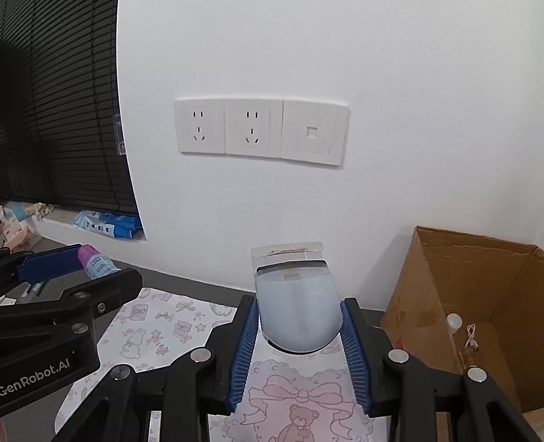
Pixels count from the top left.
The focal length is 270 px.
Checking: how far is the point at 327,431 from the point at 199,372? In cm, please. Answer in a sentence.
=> The point at 327,431 and the point at 199,372 are 36.6 centimetres apart.
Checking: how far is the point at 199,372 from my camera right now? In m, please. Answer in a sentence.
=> Relative to the camera, the point at 199,372 sits at a depth of 0.068 metres.
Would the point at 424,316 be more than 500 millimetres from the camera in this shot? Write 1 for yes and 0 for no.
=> 0
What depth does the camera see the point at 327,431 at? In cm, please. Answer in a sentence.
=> The point at 327,431 appears at a camera distance of 30.3 centimetres.
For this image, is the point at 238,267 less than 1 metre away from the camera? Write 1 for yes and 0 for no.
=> 1
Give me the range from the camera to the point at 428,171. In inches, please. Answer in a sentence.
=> The distance between the lens and the point at 428,171 is 13.4 inches.
